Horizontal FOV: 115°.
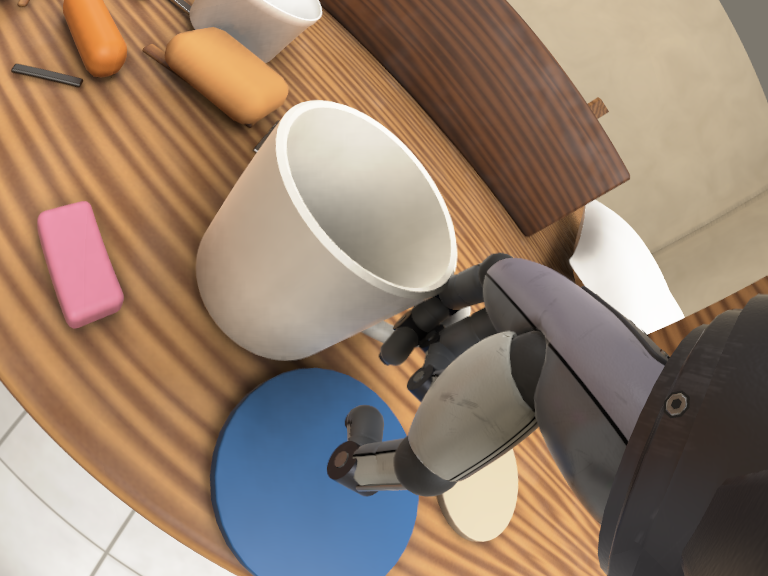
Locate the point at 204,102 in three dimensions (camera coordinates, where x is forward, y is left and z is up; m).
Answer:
(0.208, 0.116, 0.120)

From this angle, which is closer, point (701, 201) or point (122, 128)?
point (122, 128)

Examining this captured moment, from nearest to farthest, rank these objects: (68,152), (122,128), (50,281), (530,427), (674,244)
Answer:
(530,427)
(50,281)
(68,152)
(122,128)
(674,244)

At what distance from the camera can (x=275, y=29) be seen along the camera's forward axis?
0.225 m

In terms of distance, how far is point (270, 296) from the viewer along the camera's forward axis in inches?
5.12

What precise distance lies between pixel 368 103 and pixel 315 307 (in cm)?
30.8

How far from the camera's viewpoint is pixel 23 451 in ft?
1.486

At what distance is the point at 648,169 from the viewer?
8.061 ft

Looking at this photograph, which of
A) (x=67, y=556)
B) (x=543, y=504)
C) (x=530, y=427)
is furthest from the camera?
(x=67, y=556)

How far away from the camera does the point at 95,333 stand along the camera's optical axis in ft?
0.393

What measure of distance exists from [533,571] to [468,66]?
1.755 ft

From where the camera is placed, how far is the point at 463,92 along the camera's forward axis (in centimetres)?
43.2

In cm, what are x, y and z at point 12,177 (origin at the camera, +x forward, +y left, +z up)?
(10.7, 16.6, 4.9)

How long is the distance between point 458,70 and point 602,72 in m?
2.674

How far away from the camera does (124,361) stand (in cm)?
12.5

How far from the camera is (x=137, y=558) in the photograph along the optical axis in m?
0.519

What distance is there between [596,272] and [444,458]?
49.8 cm

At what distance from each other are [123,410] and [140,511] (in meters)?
0.040

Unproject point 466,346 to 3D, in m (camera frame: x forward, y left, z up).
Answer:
(0.141, -0.031, -0.022)

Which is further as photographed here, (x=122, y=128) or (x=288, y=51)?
(x=288, y=51)

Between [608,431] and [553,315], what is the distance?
0.101 ft

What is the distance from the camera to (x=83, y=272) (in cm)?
11.3

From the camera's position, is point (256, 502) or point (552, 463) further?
point (552, 463)
